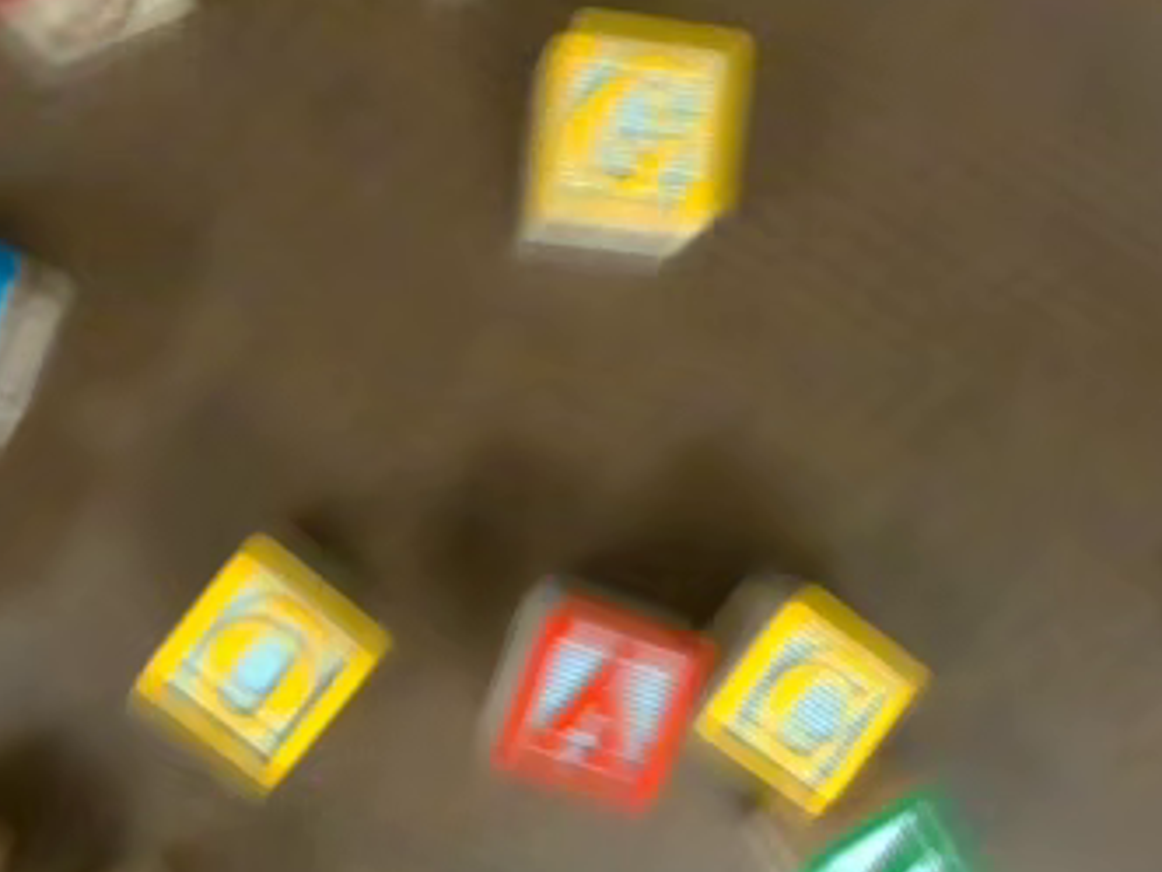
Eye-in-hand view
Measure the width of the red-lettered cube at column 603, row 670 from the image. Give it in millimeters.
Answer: around 34 mm
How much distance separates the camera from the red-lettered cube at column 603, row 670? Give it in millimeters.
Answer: around 200 mm
